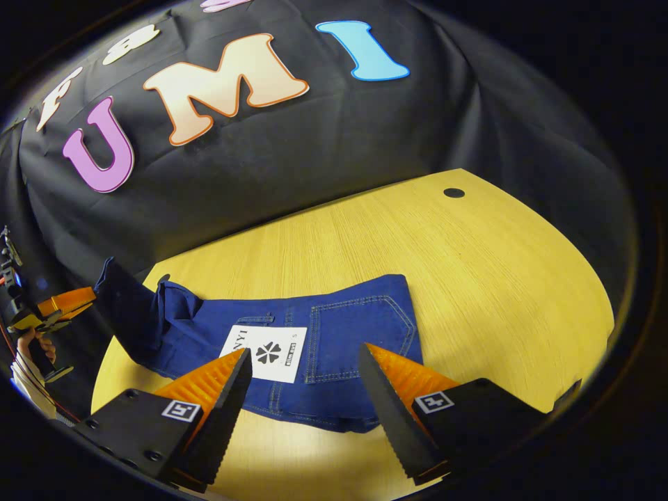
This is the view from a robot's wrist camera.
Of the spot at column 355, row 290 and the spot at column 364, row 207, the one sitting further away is the spot at column 364, row 207.
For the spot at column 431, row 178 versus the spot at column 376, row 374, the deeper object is the spot at column 431, row 178.
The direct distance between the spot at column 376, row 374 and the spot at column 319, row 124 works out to 0.54 m.
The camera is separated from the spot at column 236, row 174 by 0.48 m.
